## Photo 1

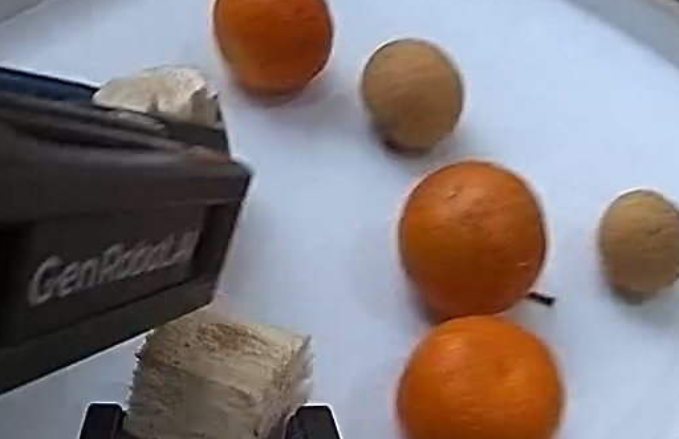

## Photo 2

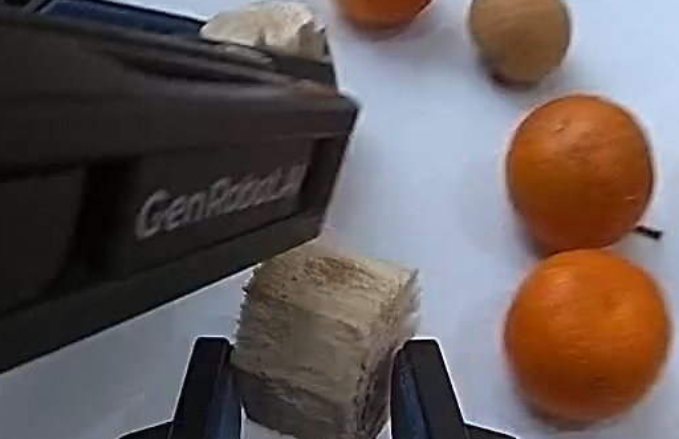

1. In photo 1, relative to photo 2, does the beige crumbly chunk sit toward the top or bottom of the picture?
bottom
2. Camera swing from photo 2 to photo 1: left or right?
right
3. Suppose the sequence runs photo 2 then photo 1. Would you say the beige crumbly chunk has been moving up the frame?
no
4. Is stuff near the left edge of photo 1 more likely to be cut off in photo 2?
no
